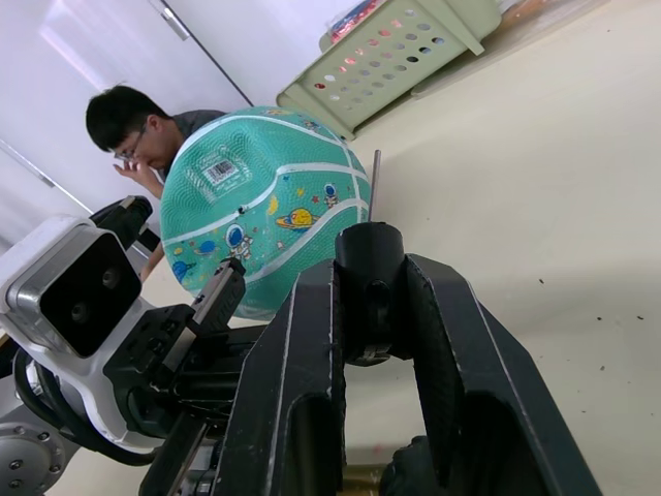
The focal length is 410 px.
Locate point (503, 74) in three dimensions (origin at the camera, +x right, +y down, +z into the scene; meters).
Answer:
(0.185, -0.182, 0.429)

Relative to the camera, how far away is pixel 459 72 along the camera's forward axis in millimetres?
500

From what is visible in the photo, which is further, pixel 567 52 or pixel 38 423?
pixel 567 52

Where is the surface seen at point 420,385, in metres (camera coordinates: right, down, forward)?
(0.018, 0.028, 0.081)

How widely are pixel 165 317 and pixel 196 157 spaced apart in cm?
16.2

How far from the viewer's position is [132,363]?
16.9cm

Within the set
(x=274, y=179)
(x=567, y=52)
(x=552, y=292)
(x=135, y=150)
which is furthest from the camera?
(x=135, y=150)

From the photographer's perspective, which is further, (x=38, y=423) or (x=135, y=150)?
(x=135, y=150)

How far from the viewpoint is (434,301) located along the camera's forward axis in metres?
0.075

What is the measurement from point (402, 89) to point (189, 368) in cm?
47.2

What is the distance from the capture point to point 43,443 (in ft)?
0.725

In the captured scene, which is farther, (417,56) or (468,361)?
(417,56)

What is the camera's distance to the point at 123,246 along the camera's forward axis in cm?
18.4

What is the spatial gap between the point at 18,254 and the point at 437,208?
0.907 feet

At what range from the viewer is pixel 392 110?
568 mm

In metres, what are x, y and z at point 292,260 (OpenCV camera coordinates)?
(-0.024, 0.009, 0.271)

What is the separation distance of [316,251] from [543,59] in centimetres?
31.7

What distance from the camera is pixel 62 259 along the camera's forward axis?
15.3 cm

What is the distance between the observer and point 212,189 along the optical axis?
321 millimetres

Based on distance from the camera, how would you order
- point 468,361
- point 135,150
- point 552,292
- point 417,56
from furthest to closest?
point 135,150 → point 417,56 → point 552,292 → point 468,361

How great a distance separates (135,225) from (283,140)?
0.114 metres

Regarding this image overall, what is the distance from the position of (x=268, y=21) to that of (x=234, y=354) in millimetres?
886

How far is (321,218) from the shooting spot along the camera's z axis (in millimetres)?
270
